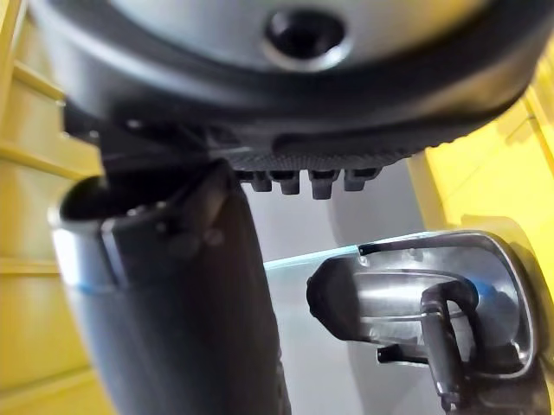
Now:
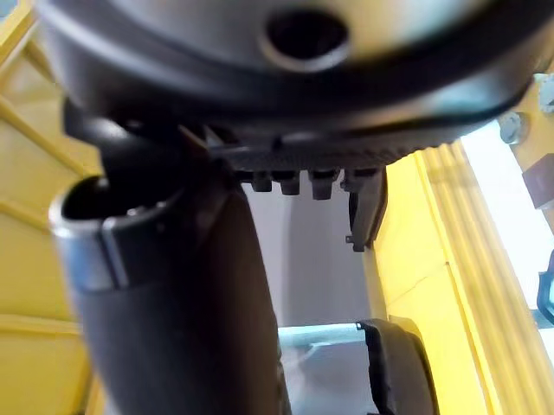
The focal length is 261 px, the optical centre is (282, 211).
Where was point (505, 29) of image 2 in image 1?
on the gripper
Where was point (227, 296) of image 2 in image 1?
on the gripper
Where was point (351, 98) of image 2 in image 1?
on the gripper
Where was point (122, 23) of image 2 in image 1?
moved
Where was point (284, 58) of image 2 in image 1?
moved
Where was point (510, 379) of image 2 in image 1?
out of view
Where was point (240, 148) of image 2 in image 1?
on the gripper
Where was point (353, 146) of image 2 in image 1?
on the gripper
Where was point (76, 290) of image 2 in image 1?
on the gripper
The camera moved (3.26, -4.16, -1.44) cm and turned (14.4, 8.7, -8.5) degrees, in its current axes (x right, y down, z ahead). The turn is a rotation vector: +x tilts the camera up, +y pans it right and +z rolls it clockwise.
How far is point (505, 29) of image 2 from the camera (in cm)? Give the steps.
Same point in image 1: it moves with the camera, so can't triangulate
Depth ≈ 5.0 cm
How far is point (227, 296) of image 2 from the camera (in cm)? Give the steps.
Same point in image 1: it moves with the camera, so can't triangulate
Depth ≈ 6.1 cm
